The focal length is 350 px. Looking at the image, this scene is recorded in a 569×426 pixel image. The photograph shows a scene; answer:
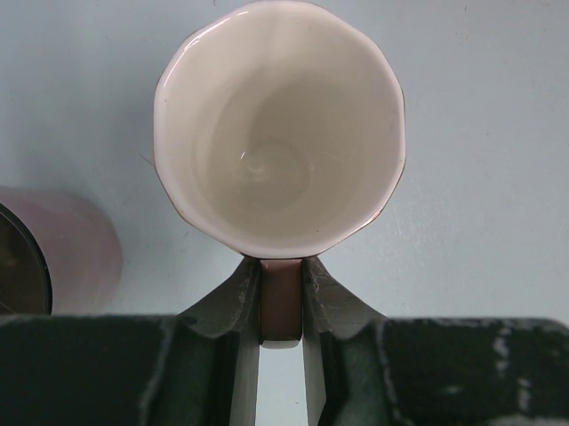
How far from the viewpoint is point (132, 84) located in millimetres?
213

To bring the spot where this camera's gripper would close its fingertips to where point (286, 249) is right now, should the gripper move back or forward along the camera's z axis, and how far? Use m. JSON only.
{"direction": "back", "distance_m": 0.036}

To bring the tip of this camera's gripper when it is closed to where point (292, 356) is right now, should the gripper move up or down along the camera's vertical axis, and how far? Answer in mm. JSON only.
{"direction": "down", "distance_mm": 77}

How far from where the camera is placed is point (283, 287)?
0.121 meters

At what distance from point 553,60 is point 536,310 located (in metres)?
0.178

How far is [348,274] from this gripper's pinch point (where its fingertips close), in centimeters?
9.7

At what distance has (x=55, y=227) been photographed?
0.145 metres

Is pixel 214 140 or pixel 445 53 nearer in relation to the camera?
pixel 214 140

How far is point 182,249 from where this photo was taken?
0.221m

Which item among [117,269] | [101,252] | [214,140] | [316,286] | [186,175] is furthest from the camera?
[117,269]

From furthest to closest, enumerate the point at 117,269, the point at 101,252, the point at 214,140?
the point at 117,269 → the point at 101,252 → the point at 214,140

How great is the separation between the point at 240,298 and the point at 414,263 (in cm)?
17.8

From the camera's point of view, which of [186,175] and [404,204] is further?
[404,204]

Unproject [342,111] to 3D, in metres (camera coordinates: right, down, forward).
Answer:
(0.023, -0.043, 0.142)

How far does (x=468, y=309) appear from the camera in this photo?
0.244 metres

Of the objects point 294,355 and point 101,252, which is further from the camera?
point 294,355

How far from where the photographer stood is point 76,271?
149 mm

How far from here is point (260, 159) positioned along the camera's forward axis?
0.203 m

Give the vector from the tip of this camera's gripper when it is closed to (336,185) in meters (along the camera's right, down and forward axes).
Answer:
(0.024, -0.031, 0.006)

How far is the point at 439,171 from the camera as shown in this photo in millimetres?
237

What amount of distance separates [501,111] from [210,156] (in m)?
0.206

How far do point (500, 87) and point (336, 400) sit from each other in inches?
10.22

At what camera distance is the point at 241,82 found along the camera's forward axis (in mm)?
142

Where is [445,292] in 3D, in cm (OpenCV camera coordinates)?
(11.1, 5.4, 24.2)

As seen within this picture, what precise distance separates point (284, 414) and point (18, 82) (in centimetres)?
26.9

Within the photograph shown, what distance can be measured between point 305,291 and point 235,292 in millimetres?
21

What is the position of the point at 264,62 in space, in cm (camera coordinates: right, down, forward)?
(-0.9, -6.0, 13.5)
